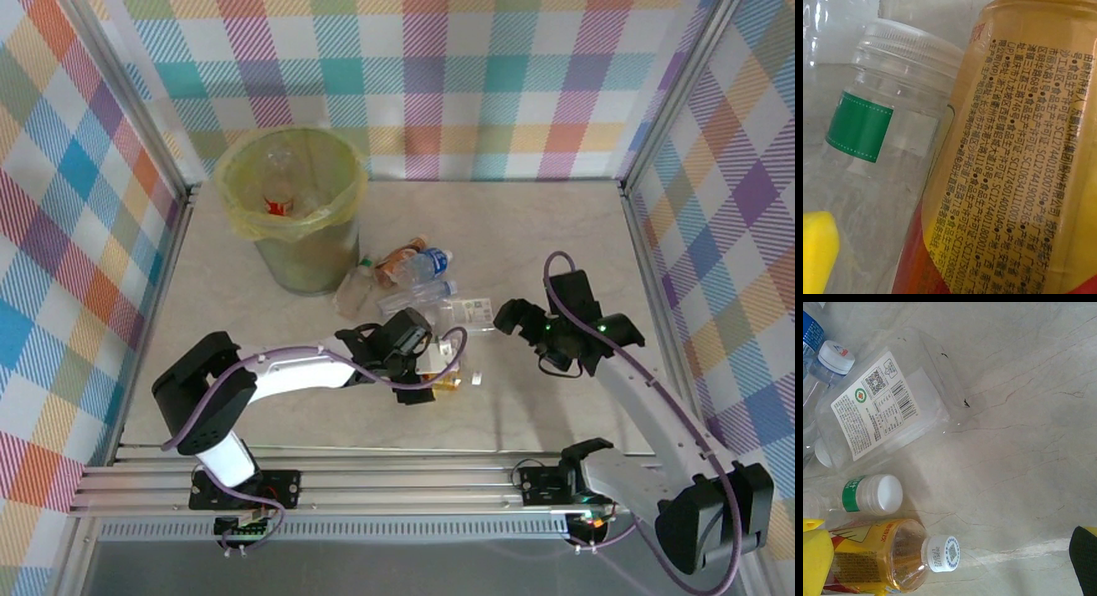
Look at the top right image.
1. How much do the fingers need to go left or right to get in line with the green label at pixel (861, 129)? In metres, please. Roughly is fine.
Approximately 0.05 m left.
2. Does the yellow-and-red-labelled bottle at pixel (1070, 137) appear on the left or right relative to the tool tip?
Right!
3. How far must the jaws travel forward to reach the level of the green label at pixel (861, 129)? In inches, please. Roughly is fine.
Around 1 in to go.
